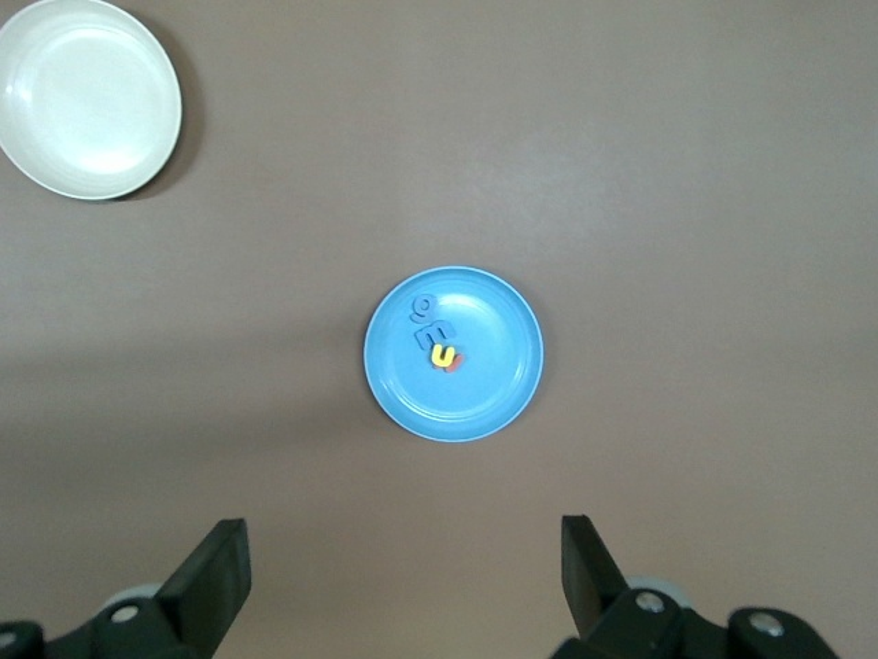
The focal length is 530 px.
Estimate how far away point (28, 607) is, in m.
0.650
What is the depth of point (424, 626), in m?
0.660
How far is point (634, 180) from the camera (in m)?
0.585
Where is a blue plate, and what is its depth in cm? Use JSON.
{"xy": [476, 401], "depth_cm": 61.2}
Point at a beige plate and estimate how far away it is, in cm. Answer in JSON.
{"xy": [55, 153], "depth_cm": 56.5}
